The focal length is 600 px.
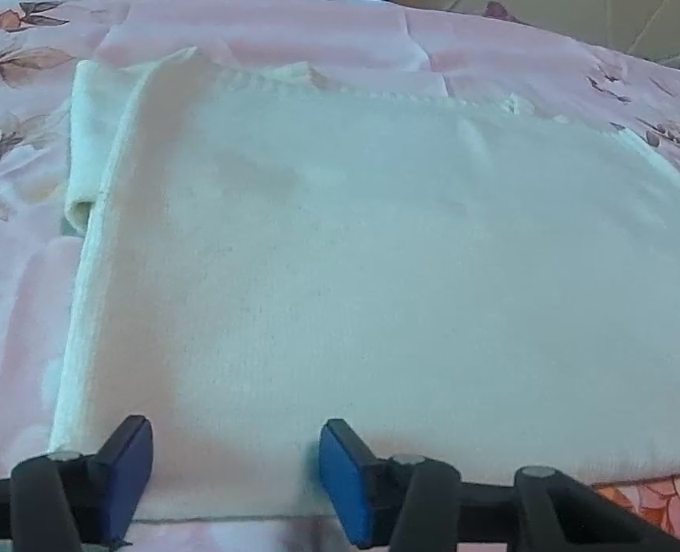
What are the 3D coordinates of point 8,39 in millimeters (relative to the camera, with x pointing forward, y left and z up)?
(320, 208, 157)

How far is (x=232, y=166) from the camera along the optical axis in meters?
0.246

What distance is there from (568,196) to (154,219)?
219mm

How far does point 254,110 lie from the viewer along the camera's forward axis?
11.74 inches

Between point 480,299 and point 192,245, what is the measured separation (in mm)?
111

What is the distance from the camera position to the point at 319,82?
1.205 ft

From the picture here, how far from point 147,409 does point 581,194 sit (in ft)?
0.854

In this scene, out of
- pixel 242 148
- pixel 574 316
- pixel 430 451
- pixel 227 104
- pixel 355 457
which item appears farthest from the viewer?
pixel 227 104

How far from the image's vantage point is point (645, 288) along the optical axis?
0.265 meters

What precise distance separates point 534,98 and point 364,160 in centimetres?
25.4

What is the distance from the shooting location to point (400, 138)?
12.06 inches

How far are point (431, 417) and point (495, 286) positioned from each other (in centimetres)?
7.7

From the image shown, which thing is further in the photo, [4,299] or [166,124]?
[166,124]

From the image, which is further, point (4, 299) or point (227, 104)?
point (227, 104)

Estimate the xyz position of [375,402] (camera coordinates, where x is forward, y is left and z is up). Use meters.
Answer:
(0.178, -0.011, -0.038)

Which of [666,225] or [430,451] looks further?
[666,225]

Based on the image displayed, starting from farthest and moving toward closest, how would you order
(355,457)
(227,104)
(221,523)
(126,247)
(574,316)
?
(227,104) → (574,316) → (126,247) → (221,523) → (355,457)

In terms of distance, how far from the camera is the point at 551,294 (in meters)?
0.243

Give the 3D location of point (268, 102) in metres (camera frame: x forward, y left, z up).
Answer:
(0.310, 0.037, 0.093)

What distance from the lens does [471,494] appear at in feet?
0.326

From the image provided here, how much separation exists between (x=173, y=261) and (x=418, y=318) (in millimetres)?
88

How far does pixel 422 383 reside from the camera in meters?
0.189

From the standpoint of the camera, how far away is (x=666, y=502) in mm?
181
